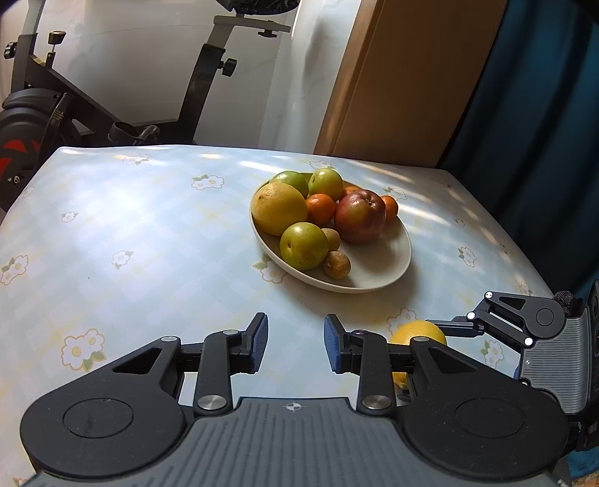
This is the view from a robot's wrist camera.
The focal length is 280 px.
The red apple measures six centimetres across.
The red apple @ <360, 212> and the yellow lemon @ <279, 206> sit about nine centimetres from each other.
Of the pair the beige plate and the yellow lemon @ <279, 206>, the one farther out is the beige plate.
